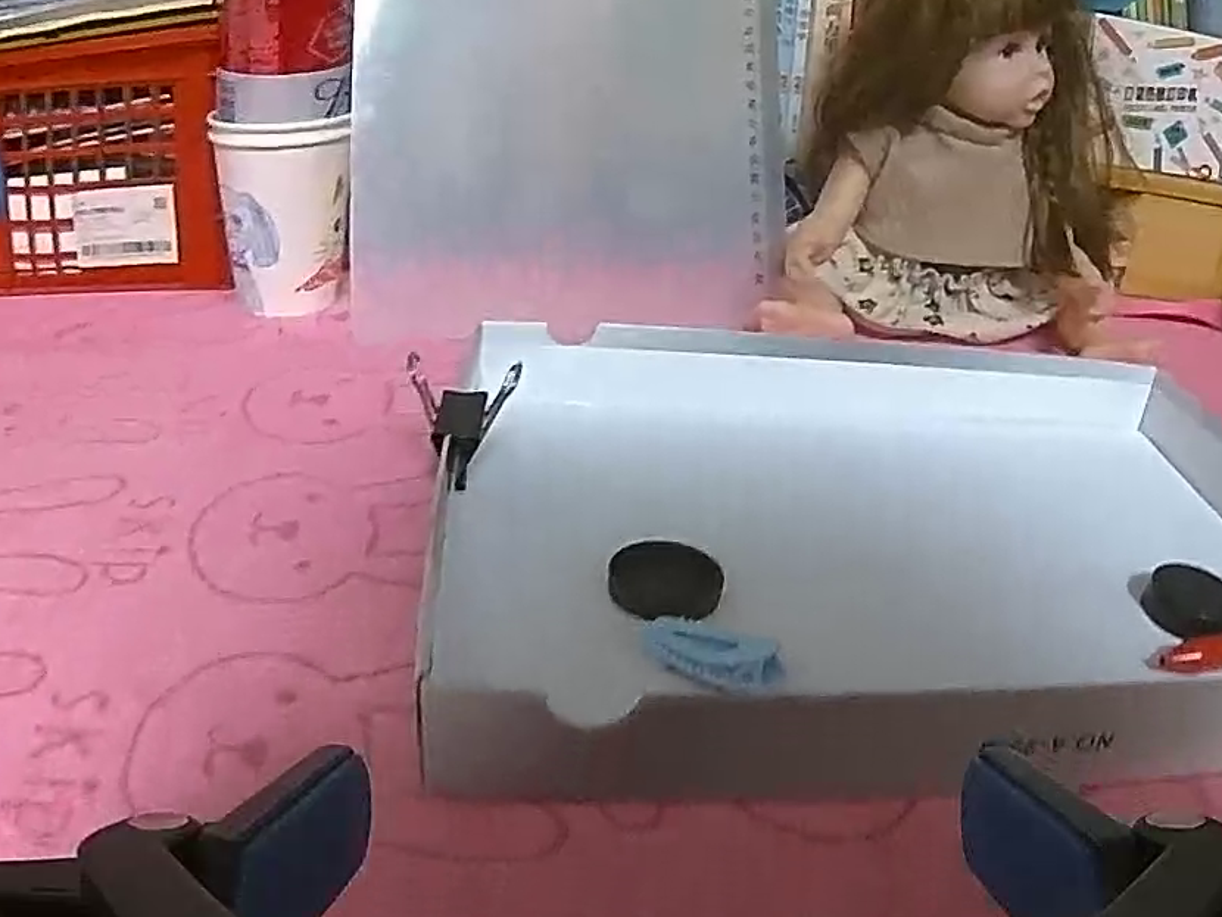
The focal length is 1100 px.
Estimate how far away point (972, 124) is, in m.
0.544
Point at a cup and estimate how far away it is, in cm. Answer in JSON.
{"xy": [283, 137], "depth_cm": 47.5}
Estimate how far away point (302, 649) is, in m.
0.291
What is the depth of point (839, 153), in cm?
57.2
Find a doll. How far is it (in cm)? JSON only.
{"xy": [953, 189], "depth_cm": 56.1}
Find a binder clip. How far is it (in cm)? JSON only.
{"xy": [460, 424], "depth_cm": 34.5}
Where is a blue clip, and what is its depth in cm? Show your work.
Pixel: (713, 655)
Endpoints: (640, 634), (786, 680)
Span in pixels = sqrt((786 - 640)^2 + (680 - 634)^2) = 153 px
Physical span ≈ 4.1 cm
Depth = focal length * physical span / span in pixels = 1100 * 4.1 / 153 = 29.5 cm
